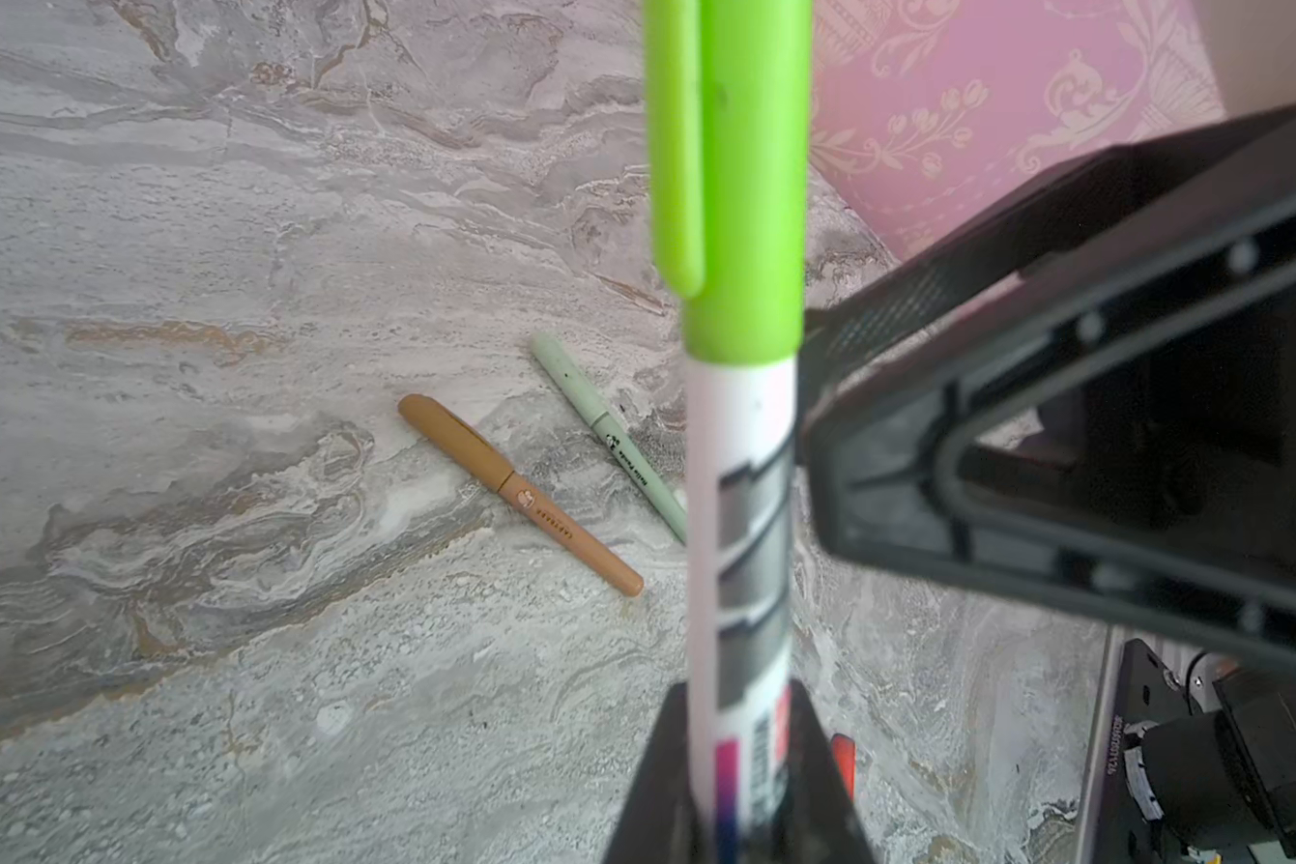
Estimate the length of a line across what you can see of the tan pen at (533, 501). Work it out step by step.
Actual size ≈ 13.8 cm
Opposite edges: (405, 397), (641, 589)
Size in pixels = √((641 - 405)² + (589 - 397)²) = 304 px
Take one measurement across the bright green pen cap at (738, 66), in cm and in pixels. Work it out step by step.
Actual size ≈ 1.2 cm
Opposite edges: (646, 64), (809, 69)
Size in pixels = √((809 - 646)² + (69 - 64)²) = 163 px
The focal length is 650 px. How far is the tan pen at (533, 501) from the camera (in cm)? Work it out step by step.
Depth = focal length · actual size / size in pixels = 650 · 13.8 / 304 = 29.5 cm
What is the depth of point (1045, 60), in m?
0.594
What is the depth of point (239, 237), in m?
0.313
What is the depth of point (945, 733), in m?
0.366
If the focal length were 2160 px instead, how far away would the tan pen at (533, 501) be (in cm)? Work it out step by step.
Depth = focal length · actual size / size in pixels = 2160 · 13.8 / 304 = 98.1 cm
